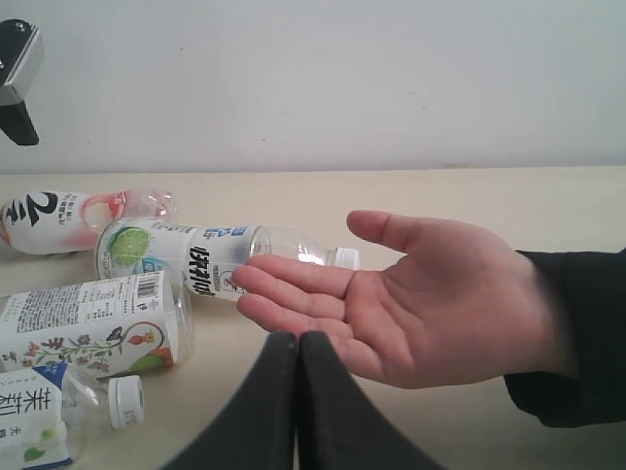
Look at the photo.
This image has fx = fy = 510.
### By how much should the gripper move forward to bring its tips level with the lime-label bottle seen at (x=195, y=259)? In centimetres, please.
About 28.0 centimetres, forward only.

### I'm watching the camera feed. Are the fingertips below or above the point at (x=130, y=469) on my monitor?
In the picture, the fingertips are above the point at (x=130, y=469).

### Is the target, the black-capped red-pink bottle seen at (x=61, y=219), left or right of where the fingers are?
For the black-capped red-pink bottle seen at (x=61, y=219), it's left.

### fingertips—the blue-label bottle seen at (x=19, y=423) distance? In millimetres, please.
Close to 239 millimetres.

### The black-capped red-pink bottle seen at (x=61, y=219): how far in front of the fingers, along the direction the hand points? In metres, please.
Around 0.350 metres to go.

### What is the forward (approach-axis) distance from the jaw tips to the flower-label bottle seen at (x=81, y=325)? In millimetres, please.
193 millimetres.

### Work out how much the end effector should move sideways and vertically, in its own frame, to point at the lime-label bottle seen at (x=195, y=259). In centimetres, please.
The in-plane displacement from the gripper axis to the lime-label bottle seen at (x=195, y=259) amounts to 7.8 centimetres to the left and 9.7 centimetres down.

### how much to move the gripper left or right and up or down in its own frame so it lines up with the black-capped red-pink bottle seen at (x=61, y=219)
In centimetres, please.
The sideways and vertical offset from the gripper's axis to the black-capped red-pink bottle seen at (x=61, y=219) is 21.3 centimetres to the left and 8.6 centimetres down.

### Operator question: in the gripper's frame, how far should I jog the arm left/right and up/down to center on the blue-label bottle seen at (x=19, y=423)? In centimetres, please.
Aligning the claw with the blue-label bottle seen at (x=19, y=423) in the gripper frame takes 15.2 centimetres to the left and 13.0 centimetres down.

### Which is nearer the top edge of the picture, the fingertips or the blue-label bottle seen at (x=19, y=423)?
The fingertips are closer to the top edge than the blue-label bottle seen at (x=19, y=423).

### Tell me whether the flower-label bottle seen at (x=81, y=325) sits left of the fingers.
Yes

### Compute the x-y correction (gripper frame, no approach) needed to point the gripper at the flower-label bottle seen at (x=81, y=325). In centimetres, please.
To line the gripper up with the flower-label bottle seen at (x=81, y=325) in its own frame, it should move 13.7 centimetres to the left and 10.5 centimetres down.

